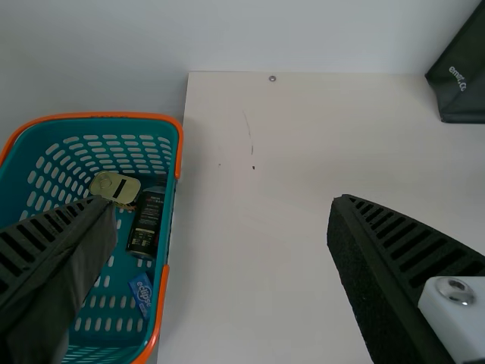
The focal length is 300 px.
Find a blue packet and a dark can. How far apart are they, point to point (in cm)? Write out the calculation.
Blue packet: pixel (140, 286), depth ≈ 52.5 cm
Dark can: pixel (142, 246), depth ≈ 51.7 cm
Offset in the image plane ≈ 7.4 cm
Depth offset = 52.5 - 51.7 = 0.8 cm
Distance = sqrt(offset in the image plane^2 + depth offset^2) = sqrt(7.4^2 + 0.8^2) = 7.4 cm
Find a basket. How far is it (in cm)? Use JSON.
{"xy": [51, 158], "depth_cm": 51.7}
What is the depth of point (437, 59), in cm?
57.2
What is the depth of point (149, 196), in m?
0.557
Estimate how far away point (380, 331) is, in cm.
7.4
